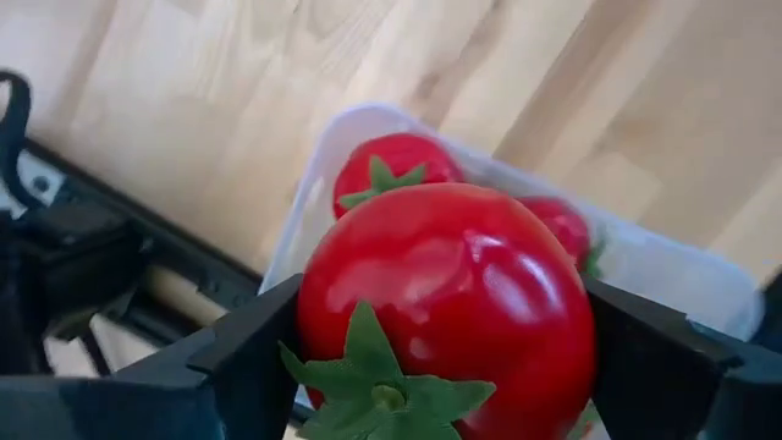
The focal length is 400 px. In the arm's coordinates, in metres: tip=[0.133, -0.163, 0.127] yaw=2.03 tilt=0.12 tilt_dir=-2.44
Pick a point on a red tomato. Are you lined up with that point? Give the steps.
Red tomato: at (441, 252)
Where the gripper would land: (430, 292)
Offset right in the picture ≈ -0.001 m
Offset up in the picture ≈ 0.021 m
Picture right, in the arm's axes = (cos(yaw), sin(yaw)) = (cos(2.03), sin(2.03)) = (-0.443, 0.896)
Picture up, in the arm's axes = (-sin(yaw), cos(yaw)) = (-0.896, -0.443)
Move = offset right × picture right + offset up × picture up = -0.001 × (-0.443, 0.896) + 0.021 × (-0.896, -0.443) = (-0.018, -0.010) m
New position = tip + move = (0.133, -0.163) + (-0.018, -0.010) = (0.115, -0.173) m
Length of the move = √((-0.018)² + (-0.010)²) = 0.021 m
Lined up (within 0.02 m)? 0.021 ≥ 0.02, so no
